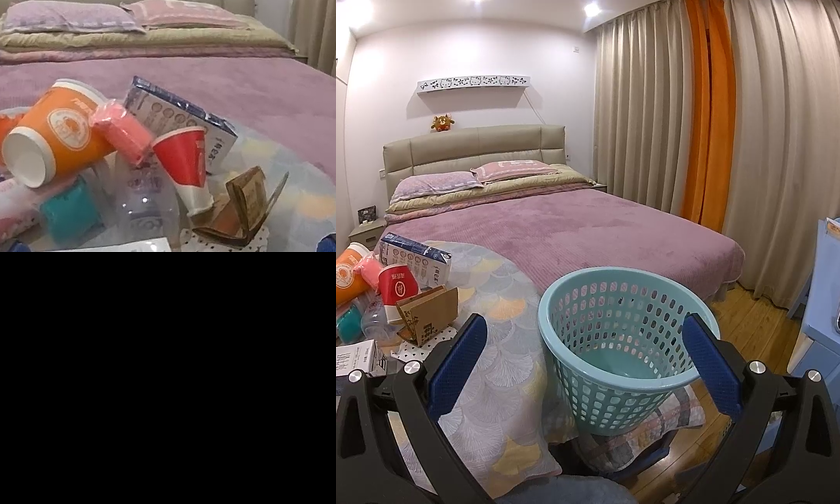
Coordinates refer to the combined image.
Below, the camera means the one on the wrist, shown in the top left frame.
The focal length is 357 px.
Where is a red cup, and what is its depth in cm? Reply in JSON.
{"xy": [184, 158], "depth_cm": 30.8}
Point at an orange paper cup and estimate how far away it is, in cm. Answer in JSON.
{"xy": [59, 136], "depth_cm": 29.4}
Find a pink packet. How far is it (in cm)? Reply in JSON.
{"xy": [120, 136], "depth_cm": 33.2}
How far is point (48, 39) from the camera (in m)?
1.58
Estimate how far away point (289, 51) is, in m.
2.12
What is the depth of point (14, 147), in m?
0.28
